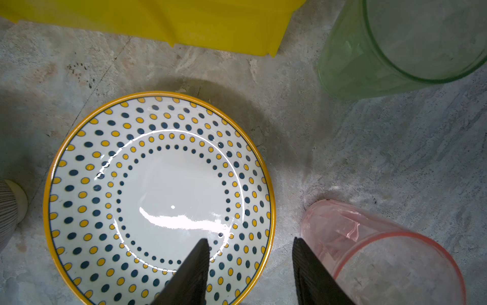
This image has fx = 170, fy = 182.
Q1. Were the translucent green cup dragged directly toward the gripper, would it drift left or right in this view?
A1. left

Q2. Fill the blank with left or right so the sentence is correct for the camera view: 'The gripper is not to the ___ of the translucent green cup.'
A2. right

